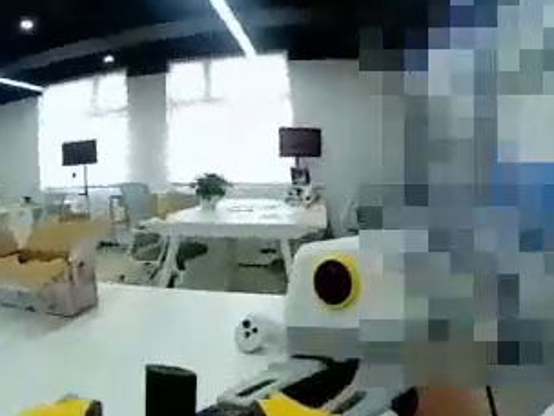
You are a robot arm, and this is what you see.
Question: What is the true 3D distance from point (186,117) to point (214,124) (mm)? Say it as you would aloud.
Answer: three hundred seventy-five millimetres

Question: How distant is point (166,174) from point (35,369) (mm)? Say it as you would aloud.
Answer: four thousand three hundred seventy-two millimetres

Question: When you look at this picture and think about how far things are from the camera, which would you say is nearer, point (186,117) or point (53,325)?
Answer: point (53,325)

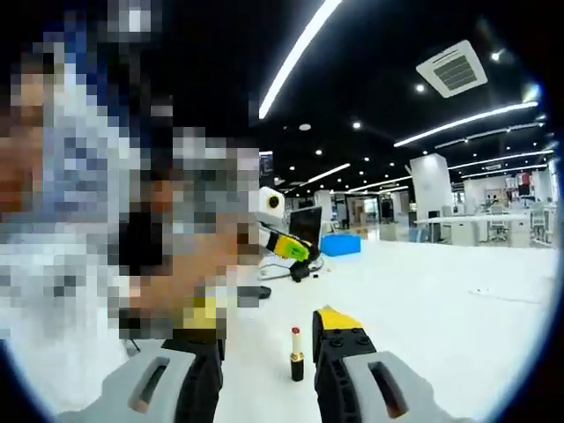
Question: What is the true 3D distance from point (417,190) to point (281,312) (mm)? Say it as you would aloud.
Answer: five thousand six hundred seventy-one millimetres

Question: How distant is point (404,263) from point (299,82) (mm)? Say it as you would aloud.
Answer: two thousand five hundred thirteen millimetres

Question: When you look at this picture and think about how far things are from the camera, which would you say is nearer, point (281,312) or point (417,190)?
Answer: point (281,312)

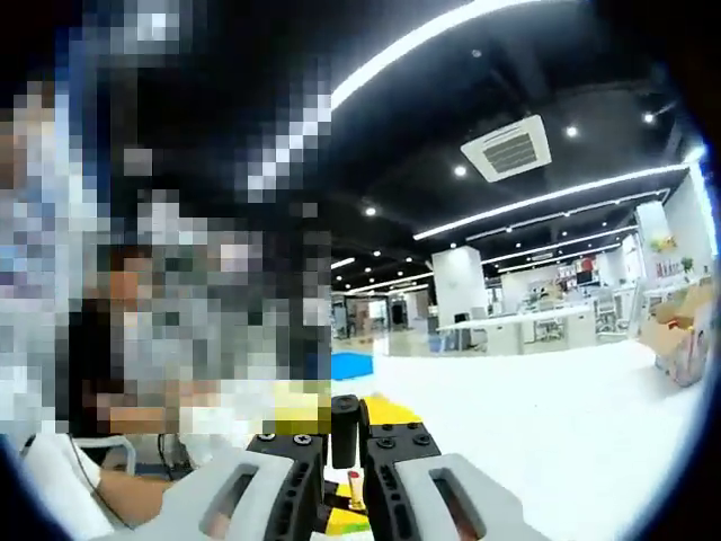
Question: What is the true 3D distance from point (339,269) to point (492,224) (mm)? Say it as you would aloud.
Answer: three thousand five hundred seventy-five millimetres

Question: How distant is point (457,289) from point (488,272) (mm)? Say it as you would aloud.
Answer: one thousand five hundred forty-eight millimetres

Question: When you look at this picture and think about how far things are from the camera, which would you say is nearer, point (447,191) or point (550,331)?
Answer: point (447,191)

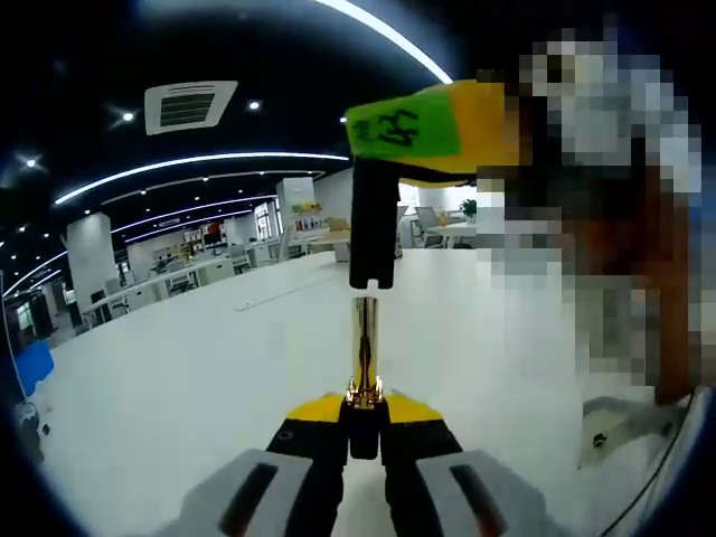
Question: What is the true 3D distance from point (242,153) to point (278,111) (mm)? Say it as you would aloud.
Answer: one thousand one hundred eighty-four millimetres

Question: How distant is point (179,215) from point (208,374) (mm)? Say it as you would aloud.
Answer: seven thousand three hundred sixty-five millimetres

Question: When you look at this picture and think about how far things are from the camera, which would you say is nearer, point (242,153) or point (278,111)?
Answer: point (278,111)

